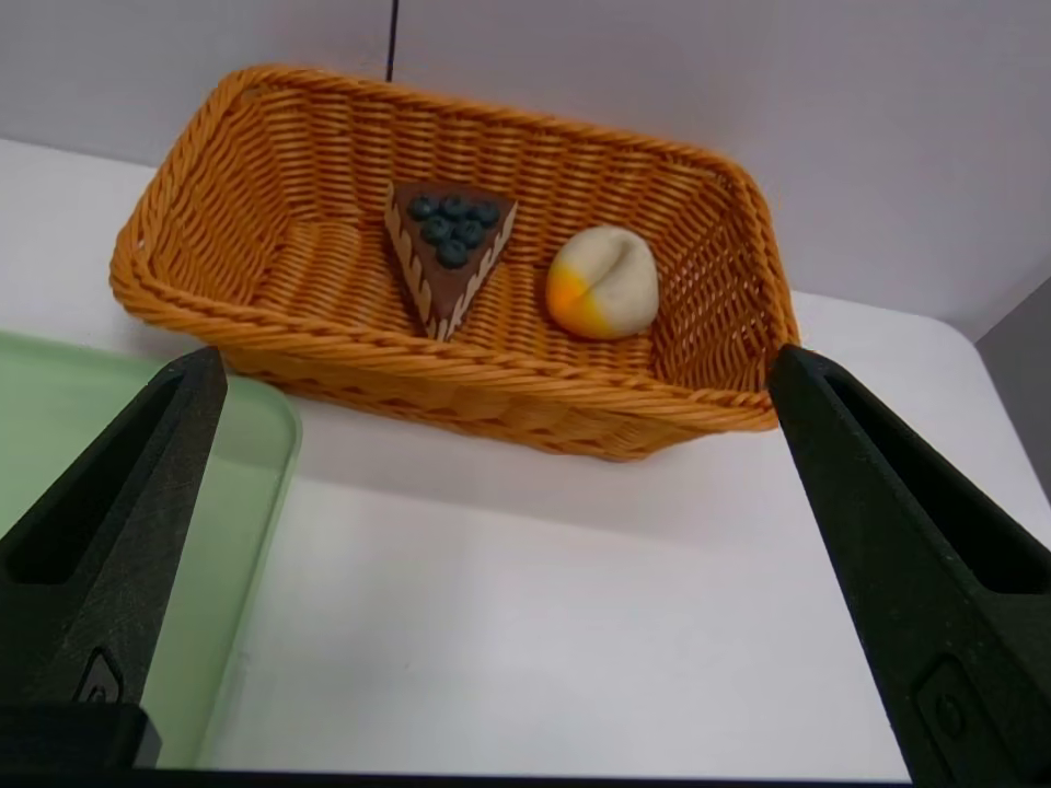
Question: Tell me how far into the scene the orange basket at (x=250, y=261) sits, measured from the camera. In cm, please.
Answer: 38.8 cm

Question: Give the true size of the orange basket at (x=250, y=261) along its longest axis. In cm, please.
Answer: 29.7 cm

